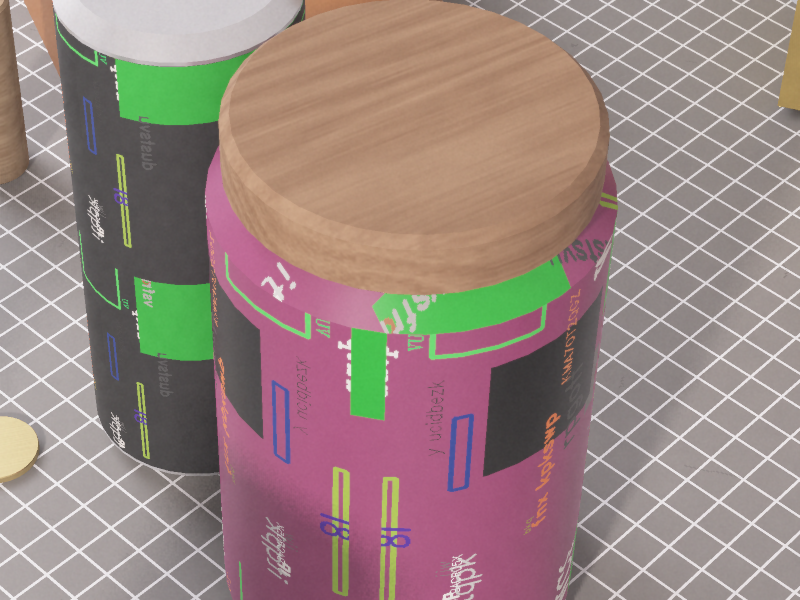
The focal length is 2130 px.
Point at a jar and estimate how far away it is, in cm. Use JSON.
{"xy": [407, 305], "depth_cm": 39.0}
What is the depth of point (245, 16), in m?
0.433
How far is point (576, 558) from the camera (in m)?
0.505
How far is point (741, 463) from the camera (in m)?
0.528
